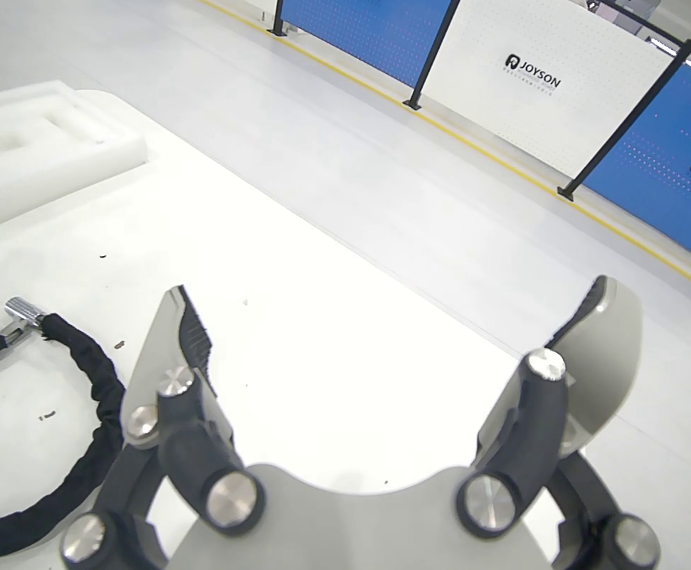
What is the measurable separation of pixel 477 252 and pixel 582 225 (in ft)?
3.675

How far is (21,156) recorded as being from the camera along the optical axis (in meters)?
0.418

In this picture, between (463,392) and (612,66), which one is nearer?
(463,392)

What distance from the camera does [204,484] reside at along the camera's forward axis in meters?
0.068

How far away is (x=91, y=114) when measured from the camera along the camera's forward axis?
500mm

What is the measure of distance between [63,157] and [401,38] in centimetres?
264.0

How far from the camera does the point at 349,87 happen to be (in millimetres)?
2435

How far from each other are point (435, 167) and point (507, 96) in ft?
2.914

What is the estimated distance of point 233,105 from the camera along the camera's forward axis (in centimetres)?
182.9

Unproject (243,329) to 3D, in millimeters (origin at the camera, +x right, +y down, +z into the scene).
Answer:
(-124, 52, 411)

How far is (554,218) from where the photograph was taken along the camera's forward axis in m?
2.096

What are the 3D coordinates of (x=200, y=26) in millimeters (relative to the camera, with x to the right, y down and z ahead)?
(-1072, -1874, 2367)

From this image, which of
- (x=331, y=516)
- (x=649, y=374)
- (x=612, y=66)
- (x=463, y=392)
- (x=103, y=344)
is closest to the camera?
(x=331, y=516)

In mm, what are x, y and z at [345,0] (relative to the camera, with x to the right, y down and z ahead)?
(-24, -2131, 2375)

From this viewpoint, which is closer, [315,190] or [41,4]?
[315,190]

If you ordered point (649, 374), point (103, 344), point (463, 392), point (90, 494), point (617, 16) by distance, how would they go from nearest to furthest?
point (90, 494) → point (103, 344) → point (463, 392) → point (649, 374) → point (617, 16)

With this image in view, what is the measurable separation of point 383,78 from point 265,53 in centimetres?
92.1

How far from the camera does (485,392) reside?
452mm

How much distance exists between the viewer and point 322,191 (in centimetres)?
159.1

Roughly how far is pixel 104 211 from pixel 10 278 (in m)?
0.132

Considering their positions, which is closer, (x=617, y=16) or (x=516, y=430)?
(x=516, y=430)

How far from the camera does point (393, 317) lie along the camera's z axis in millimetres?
486

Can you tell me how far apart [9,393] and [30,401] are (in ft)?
0.066
